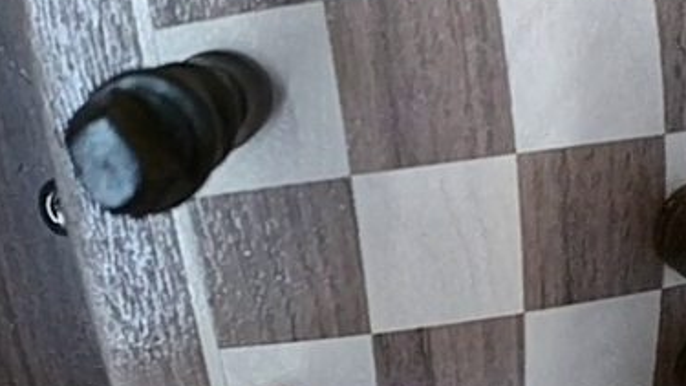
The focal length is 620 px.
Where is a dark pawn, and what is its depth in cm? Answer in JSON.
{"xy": [149, 138], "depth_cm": 5.6}
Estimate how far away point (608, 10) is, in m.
0.09
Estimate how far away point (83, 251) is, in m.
0.12
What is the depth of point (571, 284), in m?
0.11
